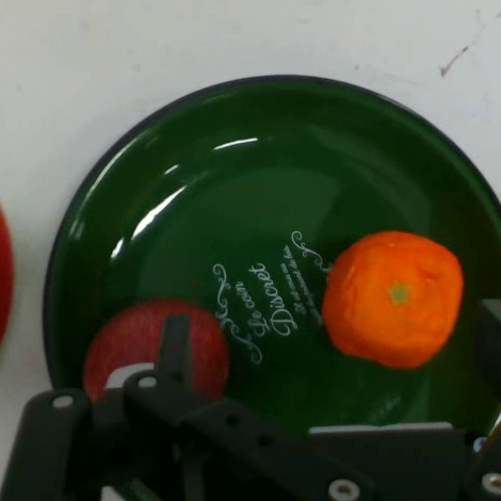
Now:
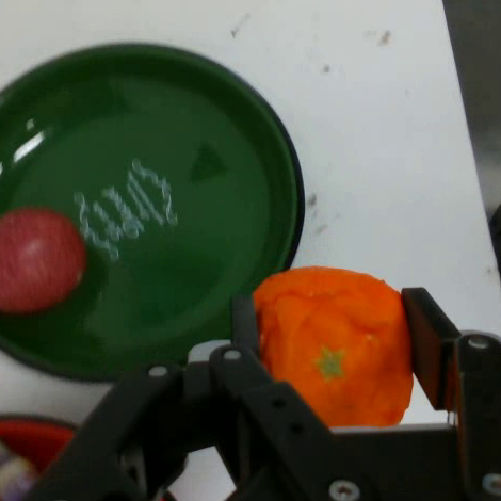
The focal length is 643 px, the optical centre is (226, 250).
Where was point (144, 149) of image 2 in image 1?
[309, 220]
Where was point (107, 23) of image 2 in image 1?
[277, 37]
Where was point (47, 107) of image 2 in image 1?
[195, 149]
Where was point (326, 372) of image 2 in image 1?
moved
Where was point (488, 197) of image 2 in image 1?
out of view
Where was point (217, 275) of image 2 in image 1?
[386, 405]
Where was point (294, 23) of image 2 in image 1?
out of view
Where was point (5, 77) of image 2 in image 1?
[142, 92]
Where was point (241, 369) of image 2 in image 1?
on the gripper
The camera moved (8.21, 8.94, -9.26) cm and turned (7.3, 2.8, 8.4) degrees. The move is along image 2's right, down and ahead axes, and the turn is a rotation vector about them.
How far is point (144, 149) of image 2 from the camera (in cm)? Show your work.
Match in image 1: (309, 220)
Lens distortion: small
With the camera's turn undone = (309, 220) rotated by (-7.3, -2.8, -8.4) degrees = (278, 292)
Shift in y = 292 - 149 = 143 px
Pixels from centre = 292 - 250 = 42 px
Depth = (focal length × move down - pixels from centre × move ahead) / shift = (643 × 8.94 - 42 × (-9.26)) / 143 = (5748.42 - (-388.92)) / 143 = 6137.34 / 143 = 42.9 cm
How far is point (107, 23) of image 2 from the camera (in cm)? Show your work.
Match in image 1: (277, 37)
Lens distortion: small
With the camera's turn undone = (277, 37) rotated by (-7.3, -2.8, -8.4) degrees = (220, 122)
Shift in x = 220 - 107 = 113 px
Pixels from centre = 220 - 226 = -6 px
Depth = (focal length × move right - pixels from centre × move ahead) / shift = (643 × 8.21 - (-6) × (-9.26)) / 113 = (5279.03 - 55.56) / 113 = 5223.47 / 113 = 46.2 cm
